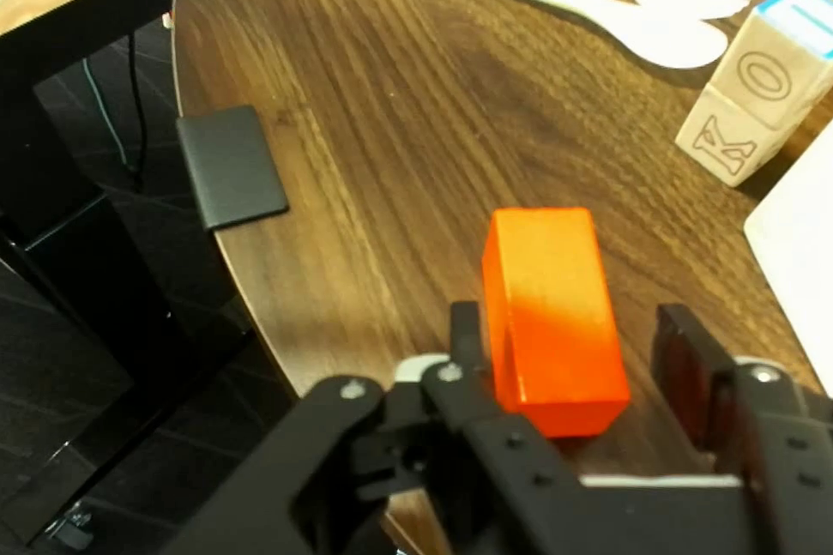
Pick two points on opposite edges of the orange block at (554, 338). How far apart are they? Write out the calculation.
True size ≈ 6.5 cm
Endpoints: (535, 208), (569, 437)
Apparent size = √((569 - 535)² + (437 - 208)²) = 232 px
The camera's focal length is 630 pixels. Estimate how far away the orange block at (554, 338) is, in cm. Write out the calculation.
Depth = focal length × true size / apparent size = 630 × 6.5 / 232 = 17.7 cm
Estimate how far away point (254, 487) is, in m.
0.093
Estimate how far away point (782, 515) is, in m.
0.079
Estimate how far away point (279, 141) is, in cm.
22.5
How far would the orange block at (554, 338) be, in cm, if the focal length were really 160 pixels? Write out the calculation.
Depth = focal length × true size / apparent size = 160 × 6.5 / 232 = 4.5 cm
